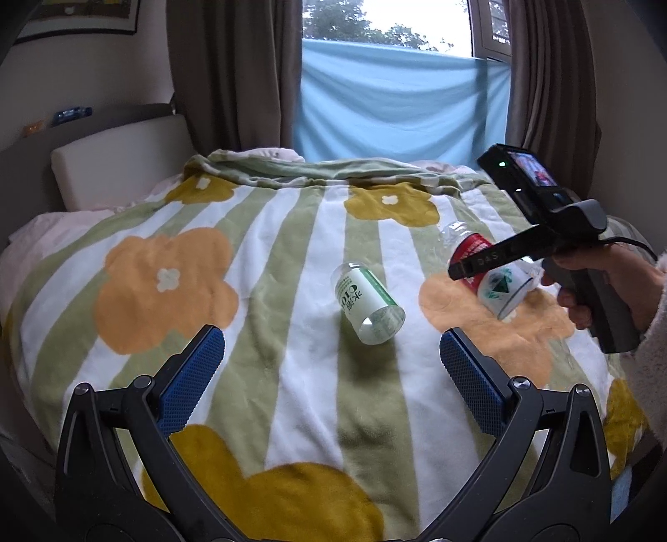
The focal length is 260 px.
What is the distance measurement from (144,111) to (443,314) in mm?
1143

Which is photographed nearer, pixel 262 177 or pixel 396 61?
pixel 262 177

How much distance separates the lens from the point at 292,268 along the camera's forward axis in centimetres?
44.0

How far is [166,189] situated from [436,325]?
778mm

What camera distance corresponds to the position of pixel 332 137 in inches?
44.63

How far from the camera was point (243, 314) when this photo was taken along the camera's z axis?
348 millimetres

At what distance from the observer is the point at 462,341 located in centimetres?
9.4

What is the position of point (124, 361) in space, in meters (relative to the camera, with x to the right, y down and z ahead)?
(-0.274, 0.139, 0.232)

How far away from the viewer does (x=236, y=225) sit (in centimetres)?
51.5

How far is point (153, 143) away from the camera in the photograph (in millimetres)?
709

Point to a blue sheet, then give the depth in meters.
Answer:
[396, 104], 1.025 meters

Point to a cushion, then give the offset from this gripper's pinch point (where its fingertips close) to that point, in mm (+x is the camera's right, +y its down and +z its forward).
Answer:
(121, 163), offset (-678, -329, 444)

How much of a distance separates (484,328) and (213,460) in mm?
372

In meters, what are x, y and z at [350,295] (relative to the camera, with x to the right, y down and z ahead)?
(0.021, 0.049, 0.312)

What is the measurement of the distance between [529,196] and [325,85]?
113.1 cm

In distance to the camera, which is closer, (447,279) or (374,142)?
(447,279)

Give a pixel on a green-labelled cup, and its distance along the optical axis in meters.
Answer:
[367,304], 0.287 meters

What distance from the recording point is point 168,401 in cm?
6.3

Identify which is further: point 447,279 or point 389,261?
point 389,261

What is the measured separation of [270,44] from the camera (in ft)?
2.351
